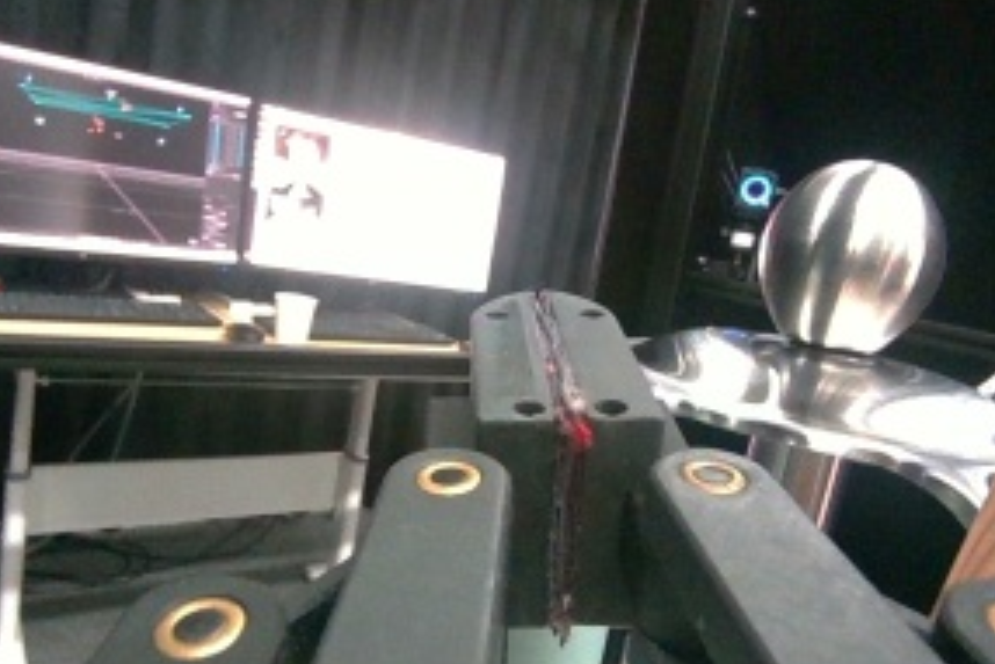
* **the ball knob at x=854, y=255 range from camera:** 0.133m.
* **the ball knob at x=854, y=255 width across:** 0.031m.
